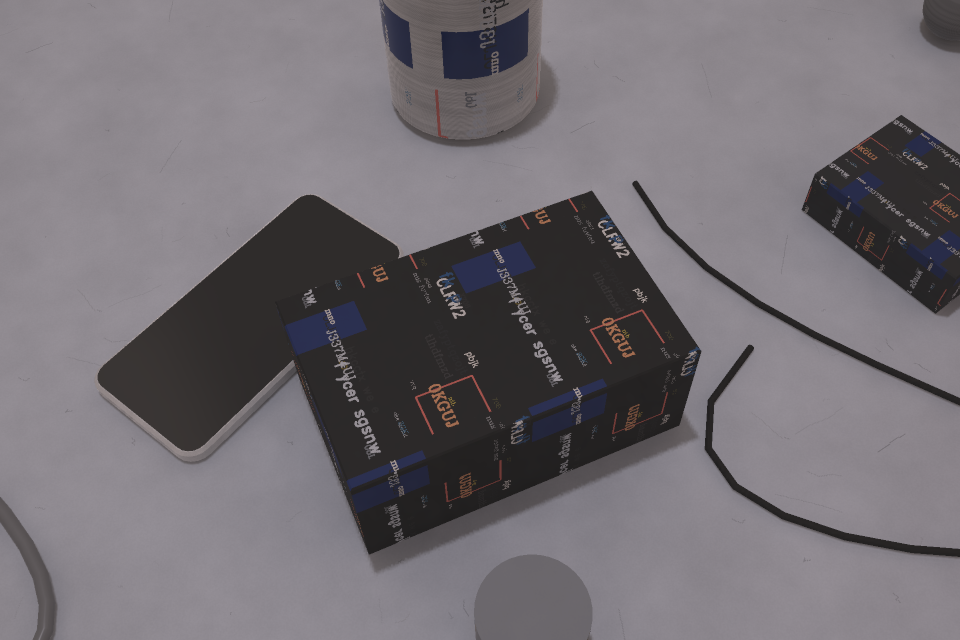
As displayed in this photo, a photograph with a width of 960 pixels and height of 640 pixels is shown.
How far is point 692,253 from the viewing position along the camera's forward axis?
52.1 cm

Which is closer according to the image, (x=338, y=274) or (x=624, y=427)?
(x=624, y=427)

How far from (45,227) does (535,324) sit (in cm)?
29.1

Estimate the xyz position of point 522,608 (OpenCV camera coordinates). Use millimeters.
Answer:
(16, 109, 379)

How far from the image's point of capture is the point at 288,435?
468mm

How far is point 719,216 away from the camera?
539 millimetres

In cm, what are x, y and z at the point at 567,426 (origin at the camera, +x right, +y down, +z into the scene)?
(3.6, 4.4, 41.6)

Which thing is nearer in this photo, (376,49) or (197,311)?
(197,311)

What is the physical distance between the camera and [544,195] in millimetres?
550

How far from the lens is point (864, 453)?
45.7 cm

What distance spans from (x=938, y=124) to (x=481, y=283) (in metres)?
0.313

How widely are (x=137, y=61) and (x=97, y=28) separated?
45 millimetres

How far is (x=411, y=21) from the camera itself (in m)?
0.509

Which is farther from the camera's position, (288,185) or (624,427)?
(288,185)

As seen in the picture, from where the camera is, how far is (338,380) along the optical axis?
0.408 meters

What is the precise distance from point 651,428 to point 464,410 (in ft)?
0.334

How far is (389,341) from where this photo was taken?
1.374ft

